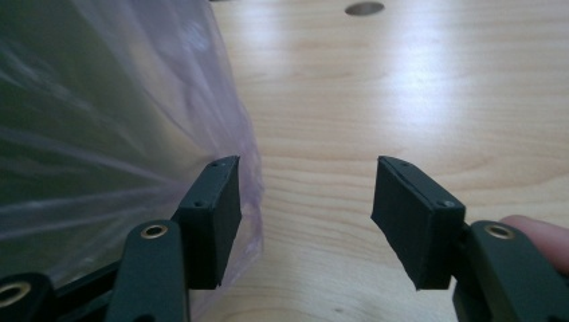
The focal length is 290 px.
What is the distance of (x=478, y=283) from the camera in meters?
0.063

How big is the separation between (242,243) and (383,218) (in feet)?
0.313

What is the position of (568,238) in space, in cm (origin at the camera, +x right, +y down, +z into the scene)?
(6.7, 1.8, 6.8)

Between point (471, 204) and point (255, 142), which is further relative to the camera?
point (255, 142)

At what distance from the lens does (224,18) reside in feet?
1.452

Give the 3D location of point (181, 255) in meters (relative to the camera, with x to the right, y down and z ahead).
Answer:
(-0.021, 0.020, 0.060)

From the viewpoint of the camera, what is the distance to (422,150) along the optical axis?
19.2 cm

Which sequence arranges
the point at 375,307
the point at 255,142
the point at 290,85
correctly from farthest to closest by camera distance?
the point at 290,85 > the point at 255,142 > the point at 375,307

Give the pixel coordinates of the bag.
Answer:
(101, 134)

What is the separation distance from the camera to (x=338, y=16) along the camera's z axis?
1.214ft

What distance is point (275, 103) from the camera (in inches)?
10.19

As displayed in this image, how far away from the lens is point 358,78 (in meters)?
0.264

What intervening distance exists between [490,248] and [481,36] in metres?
0.296

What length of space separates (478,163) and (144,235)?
7.41 inches

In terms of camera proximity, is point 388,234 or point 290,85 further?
point 290,85

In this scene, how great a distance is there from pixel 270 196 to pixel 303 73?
0.493ft

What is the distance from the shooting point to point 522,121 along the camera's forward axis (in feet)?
0.638

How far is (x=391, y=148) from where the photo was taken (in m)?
0.199
